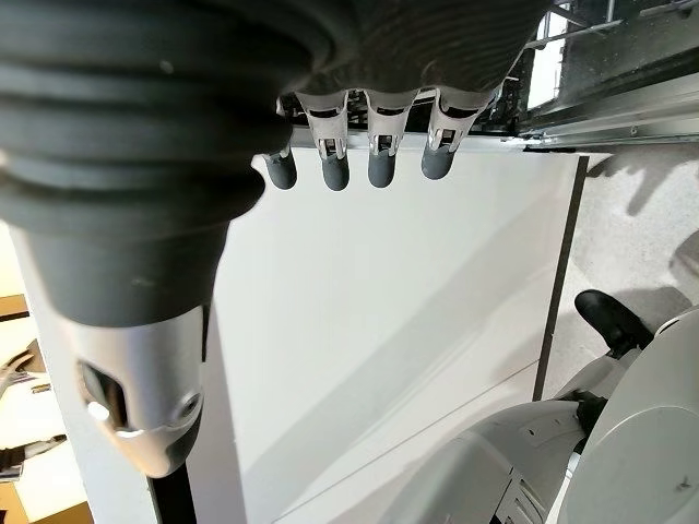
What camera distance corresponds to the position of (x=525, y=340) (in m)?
0.702

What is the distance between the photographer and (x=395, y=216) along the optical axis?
1.491 ft

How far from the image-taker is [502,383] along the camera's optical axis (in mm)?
710

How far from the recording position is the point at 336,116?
0.140m

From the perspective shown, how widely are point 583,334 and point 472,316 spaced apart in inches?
11.95

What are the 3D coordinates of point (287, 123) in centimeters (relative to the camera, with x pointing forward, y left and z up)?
(6.2, 0.8, 2.8)

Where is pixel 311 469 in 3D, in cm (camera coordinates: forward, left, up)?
(49.1, 3.0, -27.4)

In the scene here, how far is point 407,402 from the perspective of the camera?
0.575 meters

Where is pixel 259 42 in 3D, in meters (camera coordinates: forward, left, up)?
(0.048, 0.010, 0.033)

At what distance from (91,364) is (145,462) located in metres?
0.031

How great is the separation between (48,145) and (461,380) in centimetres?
68.6

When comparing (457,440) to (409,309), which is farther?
(409,309)

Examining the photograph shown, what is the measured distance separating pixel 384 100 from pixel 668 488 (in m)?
0.202

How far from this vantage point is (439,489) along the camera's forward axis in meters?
0.277

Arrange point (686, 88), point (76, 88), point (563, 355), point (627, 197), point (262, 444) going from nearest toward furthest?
1. point (76, 88)
2. point (686, 88)
3. point (262, 444)
4. point (627, 197)
5. point (563, 355)

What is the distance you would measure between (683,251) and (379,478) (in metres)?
0.615

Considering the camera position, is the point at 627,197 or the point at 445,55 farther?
the point at 627,197

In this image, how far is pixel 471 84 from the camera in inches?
3.45

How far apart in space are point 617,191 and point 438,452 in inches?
22.89

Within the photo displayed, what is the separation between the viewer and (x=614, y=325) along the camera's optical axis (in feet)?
1.990

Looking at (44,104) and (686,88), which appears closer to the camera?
(44,104)

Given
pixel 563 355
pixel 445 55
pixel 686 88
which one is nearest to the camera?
pixel 445 55

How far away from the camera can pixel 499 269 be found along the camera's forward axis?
591mm
